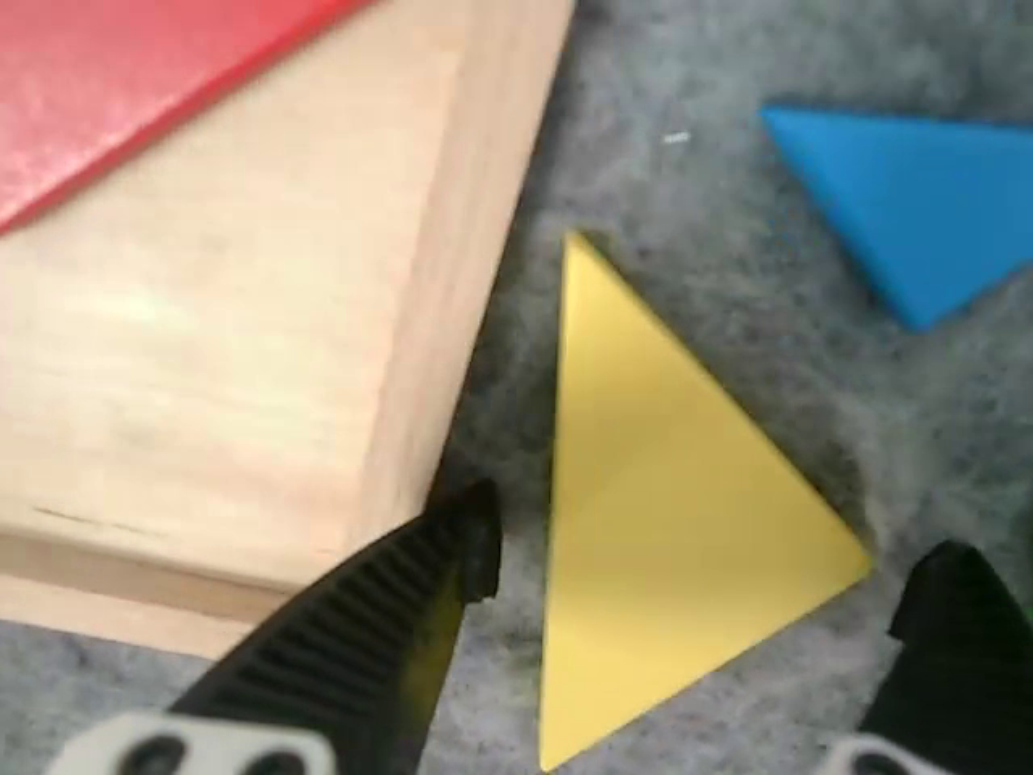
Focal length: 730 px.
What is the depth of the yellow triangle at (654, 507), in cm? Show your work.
Actual size: about 4.2 cm
Edge pixels: (550, 502), (839, 517)
Size in the image = sqrt((839 - 550)^2 + (517 - 502)^2) = 289 px
Depth = focal length * actual size / size in the image = 730 * 4.2 / 289 = 10.6 cm
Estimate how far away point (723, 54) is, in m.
0.09
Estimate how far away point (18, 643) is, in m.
0.13
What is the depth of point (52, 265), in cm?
9.8
